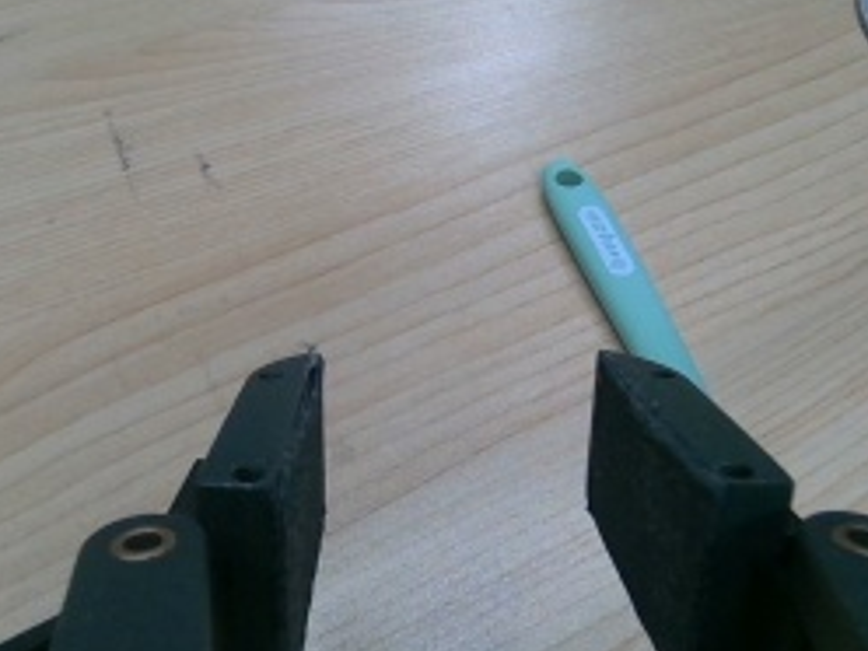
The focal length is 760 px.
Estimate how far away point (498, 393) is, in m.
0.178
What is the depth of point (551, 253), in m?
0.201
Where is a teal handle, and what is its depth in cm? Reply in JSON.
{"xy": [596, 236], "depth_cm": 19.4}
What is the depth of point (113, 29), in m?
0.260
